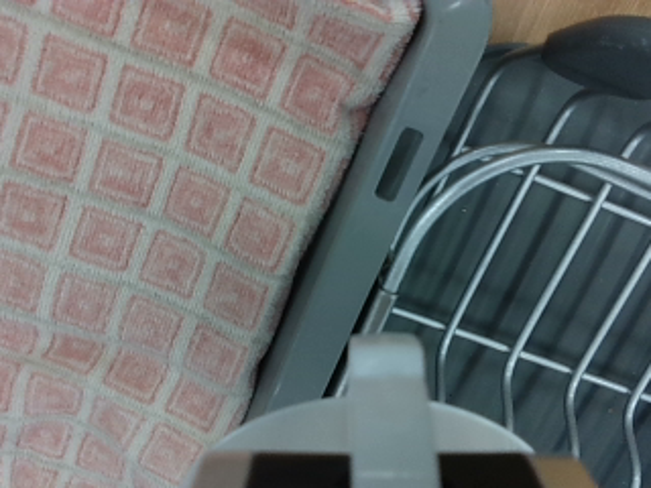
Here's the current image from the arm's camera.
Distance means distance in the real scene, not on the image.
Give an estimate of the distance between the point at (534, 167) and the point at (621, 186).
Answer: Roughly 3.6 centimeters
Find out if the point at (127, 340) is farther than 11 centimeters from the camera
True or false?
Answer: True
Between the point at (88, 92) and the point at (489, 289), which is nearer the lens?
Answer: The point at (88, 92)
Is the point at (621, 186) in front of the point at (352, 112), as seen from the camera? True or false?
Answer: False
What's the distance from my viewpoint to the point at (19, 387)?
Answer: Roughly 21.2 centimeters
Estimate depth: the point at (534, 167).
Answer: Roughly 24.1 centimeters
